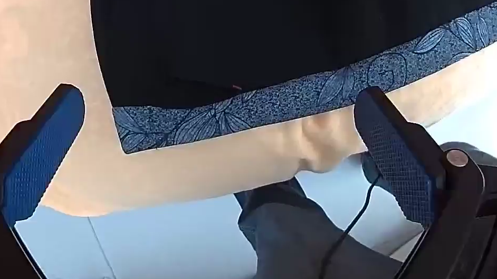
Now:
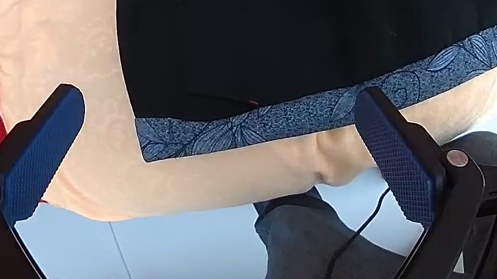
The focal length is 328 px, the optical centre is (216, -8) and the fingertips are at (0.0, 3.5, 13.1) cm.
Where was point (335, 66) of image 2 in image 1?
[321, 48]
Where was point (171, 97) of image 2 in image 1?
[150, 84]
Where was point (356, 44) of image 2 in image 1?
[341, 26]
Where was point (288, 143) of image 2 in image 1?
[274, 130]
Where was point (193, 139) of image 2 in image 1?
[175, 127]
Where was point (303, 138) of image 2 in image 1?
[288, 123]
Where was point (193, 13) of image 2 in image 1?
out of view
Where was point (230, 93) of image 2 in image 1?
[212, 79]
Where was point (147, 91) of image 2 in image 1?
[125, 79]
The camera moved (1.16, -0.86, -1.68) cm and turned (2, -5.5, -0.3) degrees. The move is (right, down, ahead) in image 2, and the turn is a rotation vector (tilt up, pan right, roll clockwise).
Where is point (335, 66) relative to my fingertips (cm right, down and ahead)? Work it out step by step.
Match in image 1: (321, 48)
Lens distortion: too large to triangulate
Estimated depth ~ 33.8 cm
Right of the camera ~ 13.2 cm
Down from the camera ~ 8.1 cm
From the fingertips = (right, down, depth) - fingertips = (13.2, 8.1, 33.8) - (0.0, 3.5, 13.1) = (13.2, 4.6, 20.7) cm
Is that point where the fingertips would close? no
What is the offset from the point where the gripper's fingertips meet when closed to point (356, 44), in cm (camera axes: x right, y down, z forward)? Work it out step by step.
Match in image 1: (341, 26)
Lens distortion: too large to triangulate
Estimated depth ~ 33.8 cm
Right of the camera ~ 15.6 cm
Down from the camera ~ 5.8 cm
From the fingertips = (right, down, depth) - fingertips = (15.6, 5.8, 33.8) - (0.0, 3.5, 13.1) = (15.6, 2.3, 20.7) cm
Is that point where the fingertips would close? no
